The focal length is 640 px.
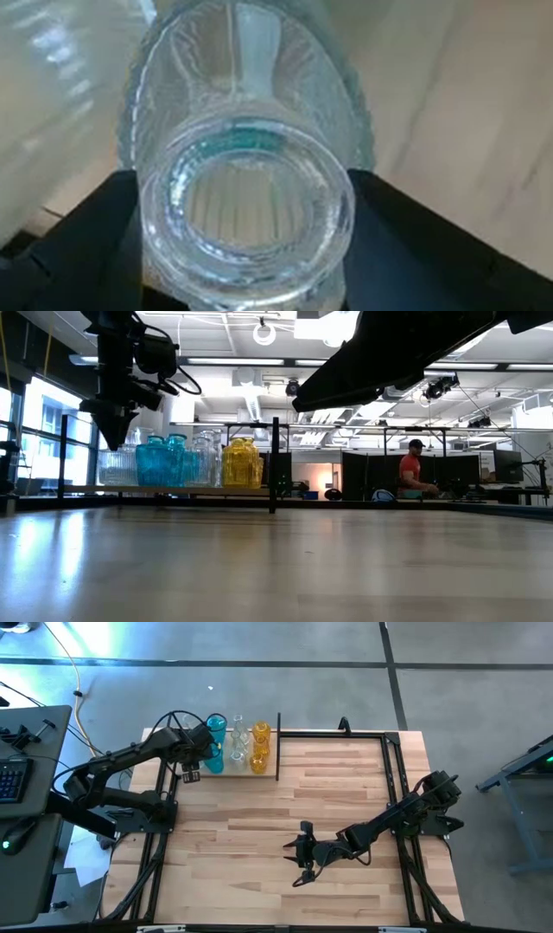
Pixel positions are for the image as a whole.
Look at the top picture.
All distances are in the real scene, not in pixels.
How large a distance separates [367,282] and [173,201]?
0.033 metres

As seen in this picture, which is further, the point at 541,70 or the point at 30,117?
the point at 541,70

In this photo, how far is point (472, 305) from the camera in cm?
6.8

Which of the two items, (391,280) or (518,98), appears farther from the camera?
(518,98)

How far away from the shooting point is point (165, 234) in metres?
0.106

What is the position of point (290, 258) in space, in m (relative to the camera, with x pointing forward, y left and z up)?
(0.108, -0.002, -0.017)

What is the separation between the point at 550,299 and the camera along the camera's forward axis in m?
0.070

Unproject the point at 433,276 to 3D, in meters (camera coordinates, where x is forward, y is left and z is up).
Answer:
(0.075, -0.017, -0.013)

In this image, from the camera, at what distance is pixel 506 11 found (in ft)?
0.652

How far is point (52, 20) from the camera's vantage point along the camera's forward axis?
150 mm

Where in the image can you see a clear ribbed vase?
(238, 187)

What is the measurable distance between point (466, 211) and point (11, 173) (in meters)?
0.159

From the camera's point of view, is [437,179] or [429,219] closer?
[429,219]

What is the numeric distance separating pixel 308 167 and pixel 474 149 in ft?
0.423

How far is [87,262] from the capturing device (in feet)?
0.233

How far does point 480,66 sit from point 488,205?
0.049 metres

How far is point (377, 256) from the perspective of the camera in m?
0.089

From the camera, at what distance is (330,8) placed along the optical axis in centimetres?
21.1
